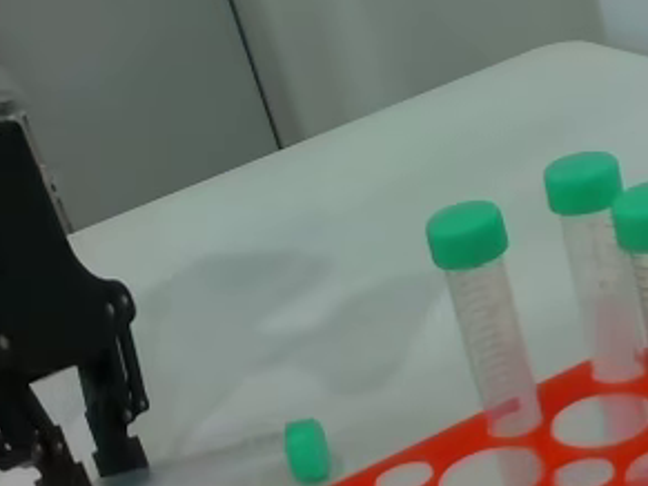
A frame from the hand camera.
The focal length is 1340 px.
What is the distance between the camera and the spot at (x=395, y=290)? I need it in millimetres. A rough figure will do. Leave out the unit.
660
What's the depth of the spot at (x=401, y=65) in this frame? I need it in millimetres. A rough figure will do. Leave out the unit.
1622
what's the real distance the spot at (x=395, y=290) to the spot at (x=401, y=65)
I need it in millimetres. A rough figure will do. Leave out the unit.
992
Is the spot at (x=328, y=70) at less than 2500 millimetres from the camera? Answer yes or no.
yes
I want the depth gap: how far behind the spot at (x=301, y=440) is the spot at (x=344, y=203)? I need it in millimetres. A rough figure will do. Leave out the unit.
261
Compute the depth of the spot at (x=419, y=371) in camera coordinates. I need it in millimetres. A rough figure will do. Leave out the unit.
580
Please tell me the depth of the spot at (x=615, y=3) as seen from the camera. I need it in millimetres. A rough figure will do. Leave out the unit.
904
